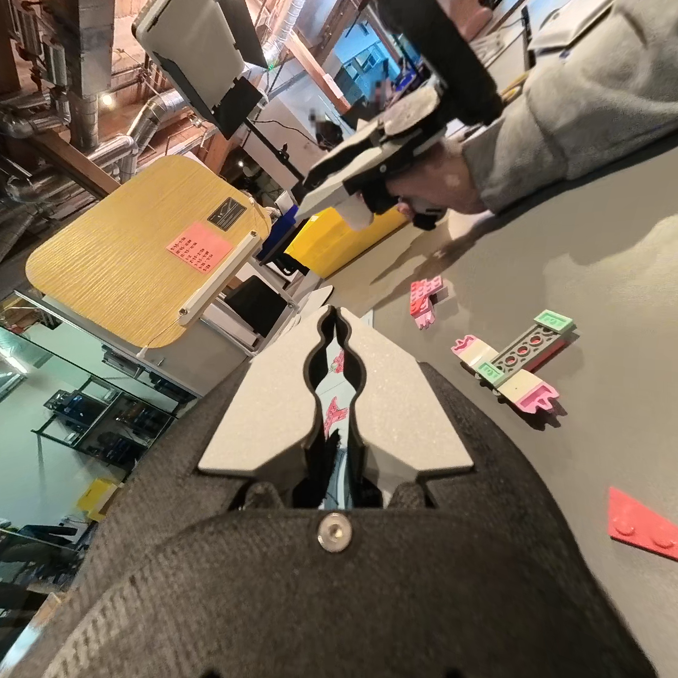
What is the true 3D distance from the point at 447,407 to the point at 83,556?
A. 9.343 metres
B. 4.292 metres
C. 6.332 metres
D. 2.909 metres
C.
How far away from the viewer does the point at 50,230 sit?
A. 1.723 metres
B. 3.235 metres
B.
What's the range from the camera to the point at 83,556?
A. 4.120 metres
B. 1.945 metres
A.
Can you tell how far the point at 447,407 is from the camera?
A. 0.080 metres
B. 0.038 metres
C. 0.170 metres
A.
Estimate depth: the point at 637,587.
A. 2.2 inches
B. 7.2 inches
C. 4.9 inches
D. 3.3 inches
D.
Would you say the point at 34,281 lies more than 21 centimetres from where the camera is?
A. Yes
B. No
A.
